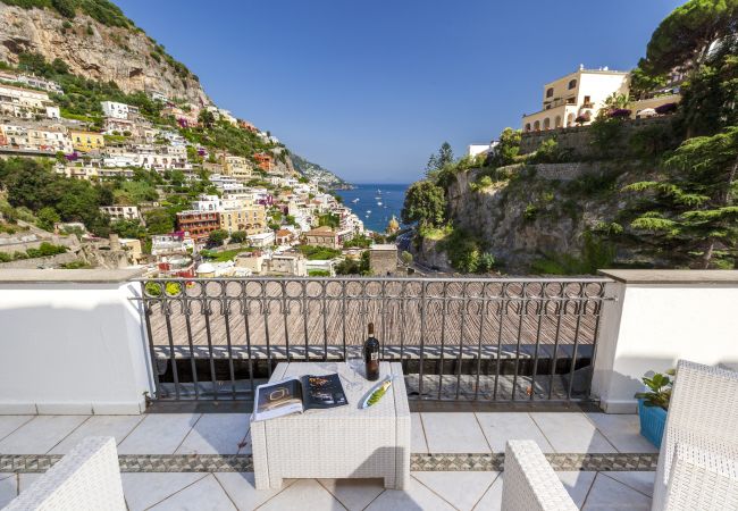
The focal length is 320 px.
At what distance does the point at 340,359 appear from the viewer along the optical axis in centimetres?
331

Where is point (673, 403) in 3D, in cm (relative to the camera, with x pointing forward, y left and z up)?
(186, -179, -87)

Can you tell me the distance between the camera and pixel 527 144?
2509cm

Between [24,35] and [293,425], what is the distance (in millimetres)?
94787

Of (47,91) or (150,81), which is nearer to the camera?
(47,91)

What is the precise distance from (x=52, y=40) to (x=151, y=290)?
9462 centimetres

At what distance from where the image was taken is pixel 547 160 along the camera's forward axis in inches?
888

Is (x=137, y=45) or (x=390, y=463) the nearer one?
(x=390, y=463)

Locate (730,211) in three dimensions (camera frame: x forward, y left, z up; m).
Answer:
(6.77, -7.72, 0.93)

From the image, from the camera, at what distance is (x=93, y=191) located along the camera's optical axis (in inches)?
1785

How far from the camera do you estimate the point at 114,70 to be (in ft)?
235

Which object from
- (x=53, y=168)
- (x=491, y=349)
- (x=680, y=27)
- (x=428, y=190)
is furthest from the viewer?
(x=53, y=168)

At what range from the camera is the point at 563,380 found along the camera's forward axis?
130 inches

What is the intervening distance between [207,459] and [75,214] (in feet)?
182

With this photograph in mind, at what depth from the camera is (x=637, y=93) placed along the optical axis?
88.4 feet

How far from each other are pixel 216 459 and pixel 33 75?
8918 centimetres

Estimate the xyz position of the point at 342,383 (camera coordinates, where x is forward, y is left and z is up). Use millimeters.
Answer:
(2090, 176, -843)

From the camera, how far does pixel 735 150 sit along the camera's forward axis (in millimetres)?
6922

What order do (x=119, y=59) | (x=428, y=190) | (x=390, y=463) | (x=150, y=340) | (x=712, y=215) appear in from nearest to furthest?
(x=390, y=463), (x=150, y=340), (x=712, y=215), (x=428, y=190), (x=119, y=59)

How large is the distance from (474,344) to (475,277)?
50.7 inches

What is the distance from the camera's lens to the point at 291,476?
1.92m

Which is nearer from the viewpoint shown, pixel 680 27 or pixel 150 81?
pixel 680 27

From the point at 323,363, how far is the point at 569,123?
112 ft
